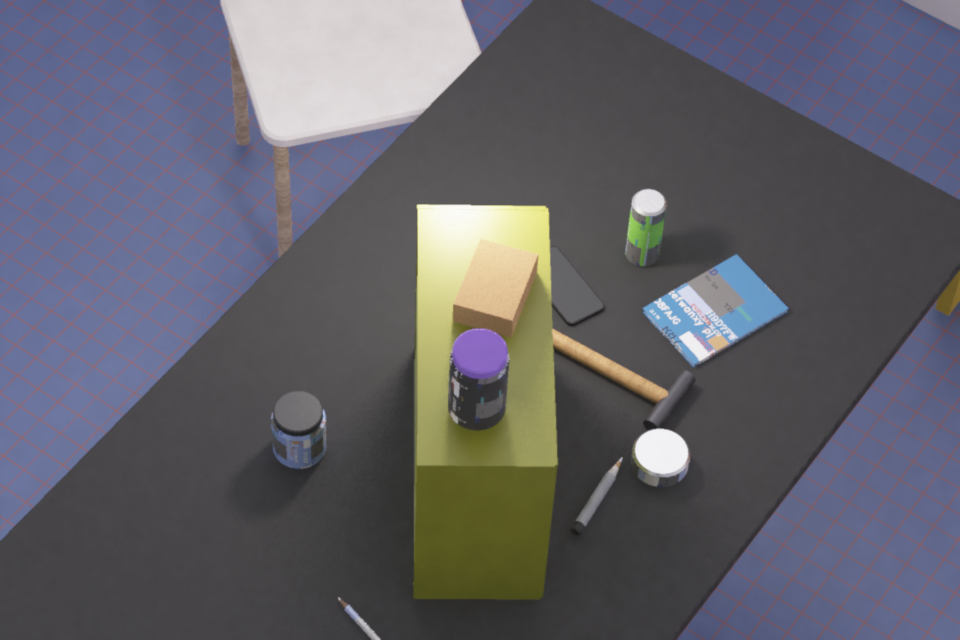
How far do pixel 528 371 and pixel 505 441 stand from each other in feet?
0.385

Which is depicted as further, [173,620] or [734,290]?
[734,290]

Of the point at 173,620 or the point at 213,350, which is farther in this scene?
the point at 213,350

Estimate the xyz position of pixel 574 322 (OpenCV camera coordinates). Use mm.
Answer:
(145, 4, 3782)

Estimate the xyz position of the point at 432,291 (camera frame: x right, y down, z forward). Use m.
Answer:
(-0.065, -0.039, 3.382)

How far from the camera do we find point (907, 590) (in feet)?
14.712

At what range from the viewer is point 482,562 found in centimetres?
341.6

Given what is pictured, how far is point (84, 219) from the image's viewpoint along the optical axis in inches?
193.83

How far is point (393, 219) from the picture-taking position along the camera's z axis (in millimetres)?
3899

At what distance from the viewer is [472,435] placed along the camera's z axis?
324.5cm

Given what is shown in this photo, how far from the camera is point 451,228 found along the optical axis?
3448 millimetres

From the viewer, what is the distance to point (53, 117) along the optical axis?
16.658 ft

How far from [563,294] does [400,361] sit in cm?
28.0

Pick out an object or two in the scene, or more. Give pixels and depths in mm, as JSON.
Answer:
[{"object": "can", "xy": [645, 227], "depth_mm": 3777}, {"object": "marker", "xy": [595, 500], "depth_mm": 3584}]

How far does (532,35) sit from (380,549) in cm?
103.3

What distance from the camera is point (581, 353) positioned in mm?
3728

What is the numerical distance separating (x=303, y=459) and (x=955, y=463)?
1.568 metres
